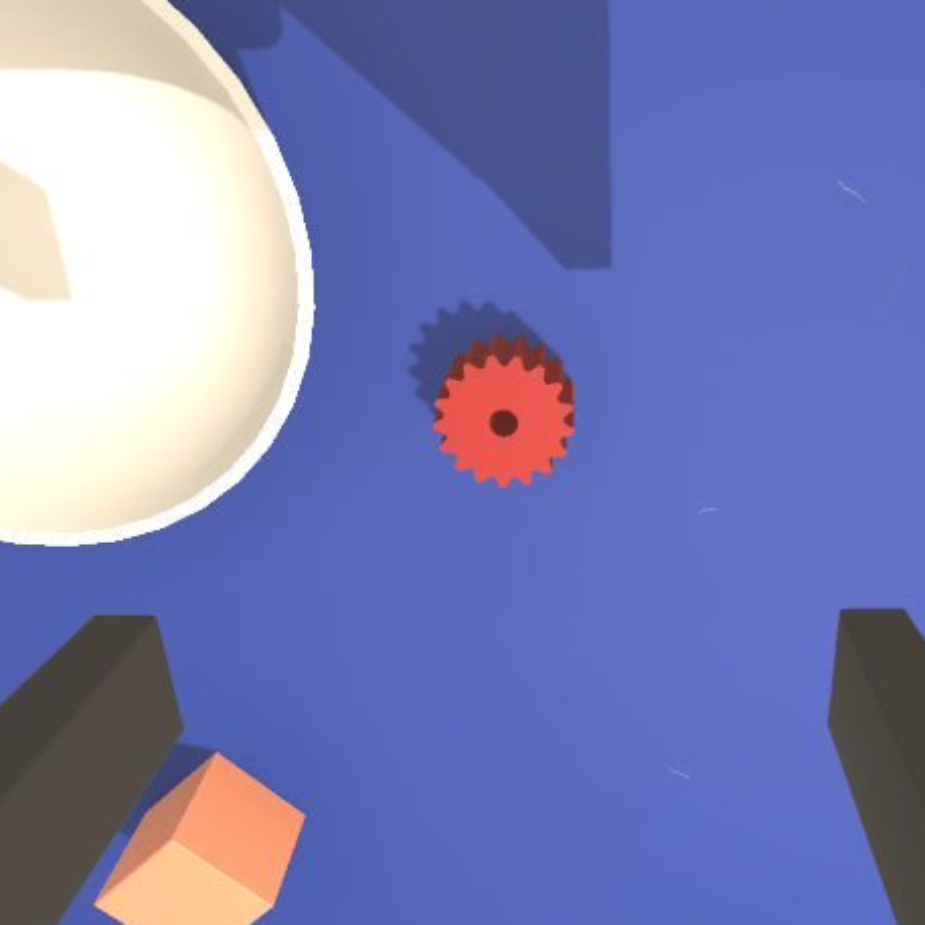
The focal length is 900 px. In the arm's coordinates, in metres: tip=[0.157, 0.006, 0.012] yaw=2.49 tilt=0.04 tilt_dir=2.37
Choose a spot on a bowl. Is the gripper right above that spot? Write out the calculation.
Bowl: pixel (11, 251)
Spot straight below the gripper: (526, 444)
Error right in the image: about -0.112 m
Error up in the image: about 0.043 m
Image right, in the arm's axes = (cos(yaw), sin(yaw)) = (cos(2.49), sin(2.49)) = (-0.795, 0.606)
Image up, in the arm's axes = (-sin(yaw), cos(yaw)) = (-0.606, -0.795)
Move = error right * image right + error up * image up = -0.112 * (-0.795, 0.606) + 0.043 * (-0.606, -0.795) = (0.063, -0.102) m
New position = tip + move = (0.157, 0.006) + (0.063, -0.102) = (0.220, -0.096) m
Distance to move = sqrt(0.063^2 + (-0.102)^2) = 0.120 m
Lined up (within 0.02 m)? 0.120 >= 0.02, so no
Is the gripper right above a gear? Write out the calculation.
Gear: pixel (509, 389)
Spot straight below the gripper: (526, 444)
Error right in the image: about -0.004 m
Error up in the image: about 0.013 m
Image right, in the arm's axes = (cos(yaw), sin(yaw)) = (cos(2.49), sin(2.49)) = (-0.795, 0.606)
Image up, in the arm's axes = (-sin(yaw), cos(yaw)) = (-0.606, -0.795)
Move = error right * image right + error up * image up = -0.004 * (-0.795, 0.606) + 0.013 * (-0.606, -0.795) = (-0.005, -0.013) m
New position = tip + move = (0.157, 0.006) + (-0.005, -0.013) = (0.152, -0.007) m
Distance to move = sqrt((-0.005)^2 + (-0.013)^2) = 0.014 m
Lined up (within 0.02 m)? 0.014 < 0.02, so yes
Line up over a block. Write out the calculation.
Block: pixel (203, 861)
Spot straight below the gripper: (526, 444)
Error right in the image: about -0.088 m
Error up in the image: about -0.107 m
Image right, in the arm's axes = (cos(yaw), sin(yaw)) = (cos(2.49), sin(2.49)) = (-0.795, 0.606)
Image up, in the arm's axes = (-sin(yaw), cos(yaw)) = (-0.606, -0.795)
Move = error right * image right + error up * image up = -0.088 * (-0.795, 0.606) + (-0.107) * (-0.606, -0.795) = (0.135, 0.032) m
New position = tip + move = (0.157, 0.006) + (0.135, 0.032) = (0.292, 0.038) m
Distance to move = sqrt(0.135^2 + 0.032^2) = 0.139 m
Lined up before moving (within 0.02 m)? 0.139 >= 0.02, so no
